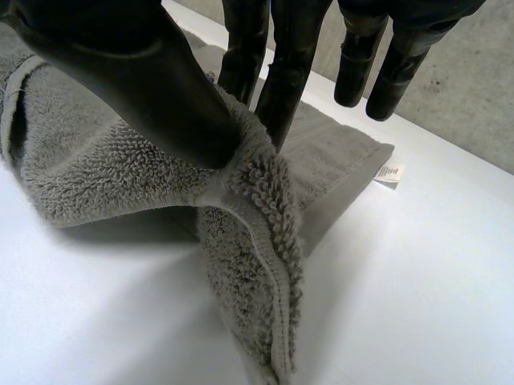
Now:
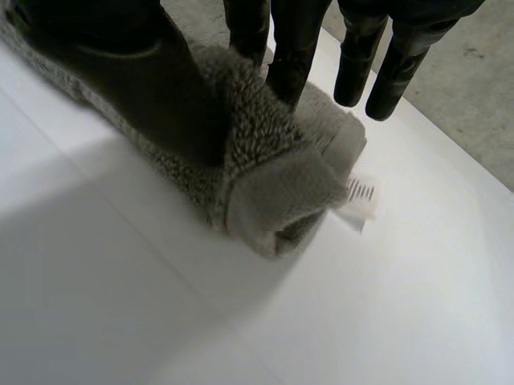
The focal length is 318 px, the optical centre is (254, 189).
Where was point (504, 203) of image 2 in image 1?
out of view
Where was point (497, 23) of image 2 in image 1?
out of view
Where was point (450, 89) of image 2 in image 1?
out of view
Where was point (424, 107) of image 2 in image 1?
out of view
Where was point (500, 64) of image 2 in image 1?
out of view
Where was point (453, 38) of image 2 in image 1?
out of view
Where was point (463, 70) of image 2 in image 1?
out of view
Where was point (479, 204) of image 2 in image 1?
out of view
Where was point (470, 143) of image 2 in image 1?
out of view
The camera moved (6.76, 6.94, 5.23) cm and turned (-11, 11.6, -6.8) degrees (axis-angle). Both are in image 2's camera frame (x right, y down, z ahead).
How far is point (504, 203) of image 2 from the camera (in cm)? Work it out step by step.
Same point in image 1: out of view, so can't triangulate
Estimated depth ~ 45.5 cm
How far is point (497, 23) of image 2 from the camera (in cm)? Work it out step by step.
Same point in image 1: out of view, so can't triangulate
Estimated depth ~ 44.5 cm
